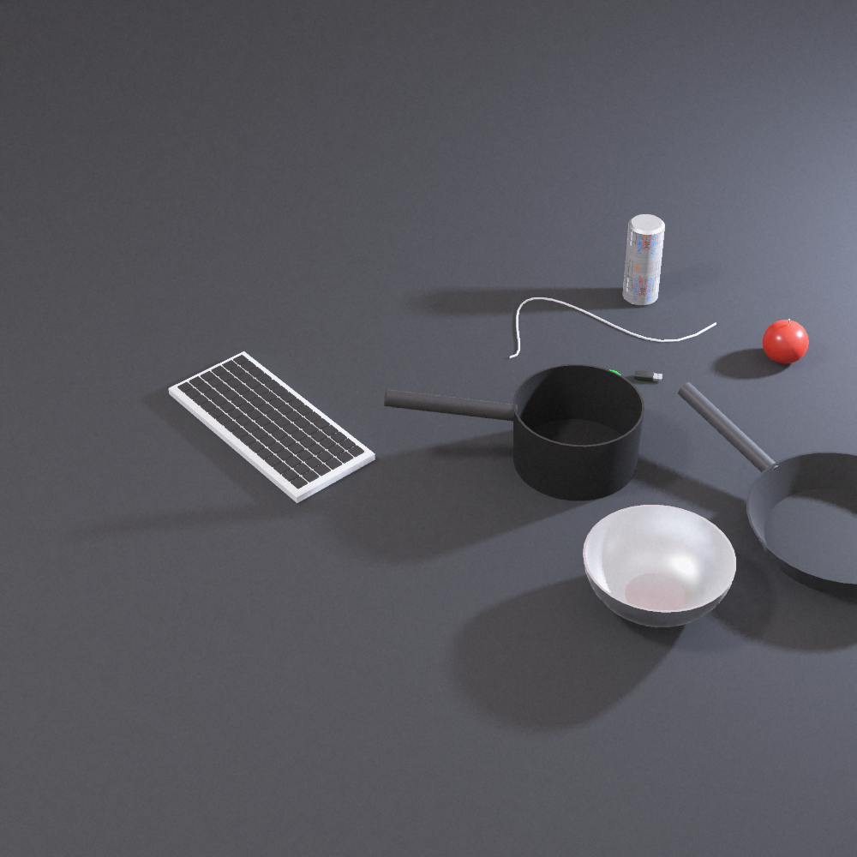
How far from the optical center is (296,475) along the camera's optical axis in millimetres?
2035

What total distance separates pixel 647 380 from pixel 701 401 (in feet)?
0.500

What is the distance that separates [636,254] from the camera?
2283mm

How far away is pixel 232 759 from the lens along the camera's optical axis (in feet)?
5.588

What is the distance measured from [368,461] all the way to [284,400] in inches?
6.59

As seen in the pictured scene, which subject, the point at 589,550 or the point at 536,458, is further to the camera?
the point at 536,458

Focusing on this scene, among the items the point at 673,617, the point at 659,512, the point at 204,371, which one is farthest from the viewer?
the point at 204,371

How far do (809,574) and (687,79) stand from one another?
133.3 cm

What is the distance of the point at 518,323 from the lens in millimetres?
2314

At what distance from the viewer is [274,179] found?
8.659ft

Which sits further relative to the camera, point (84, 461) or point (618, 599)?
point (84, 461)

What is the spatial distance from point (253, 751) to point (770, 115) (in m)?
1.626

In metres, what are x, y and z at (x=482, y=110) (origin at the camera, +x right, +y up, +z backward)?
(0.098, 0.574, -2.812)

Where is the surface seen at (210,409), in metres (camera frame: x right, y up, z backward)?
(-0.300, 0.027, -2.142)

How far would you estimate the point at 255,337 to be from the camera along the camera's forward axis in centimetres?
229.6

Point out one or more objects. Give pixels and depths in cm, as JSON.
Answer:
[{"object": "can", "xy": [643, 260], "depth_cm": 228.5}, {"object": "bowl", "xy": [658, 565], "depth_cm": 191.3}]

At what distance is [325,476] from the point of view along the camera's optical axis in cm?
203.6

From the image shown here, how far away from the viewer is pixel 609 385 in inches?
81.90
